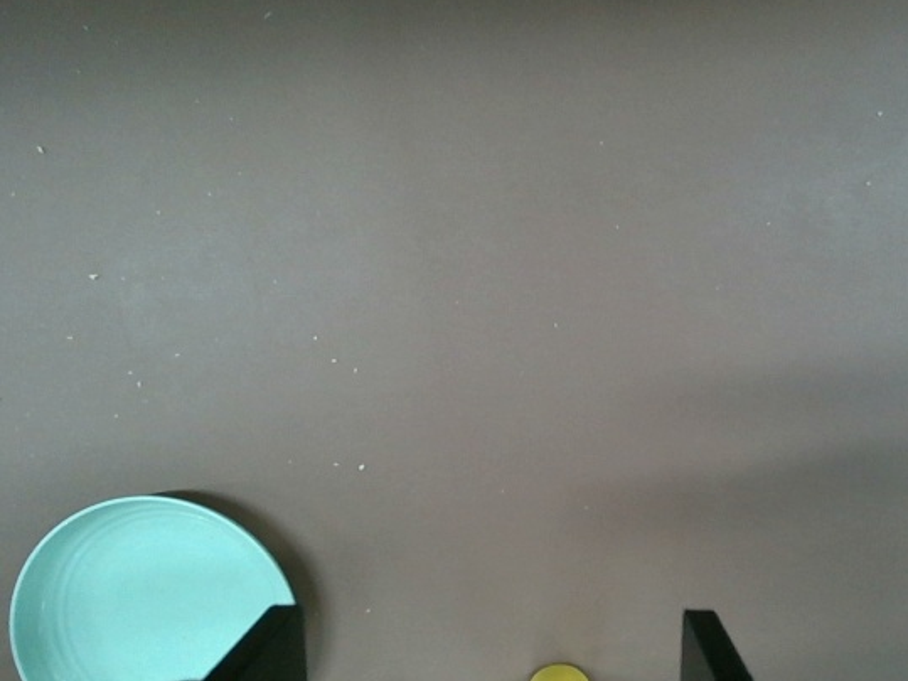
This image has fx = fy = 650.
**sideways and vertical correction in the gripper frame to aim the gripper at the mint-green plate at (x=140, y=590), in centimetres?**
Shift 27.6 centimetres to the left and 12.1 centimetres down.

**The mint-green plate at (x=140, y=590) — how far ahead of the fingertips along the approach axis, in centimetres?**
29.2 centimetres along the approach axis.

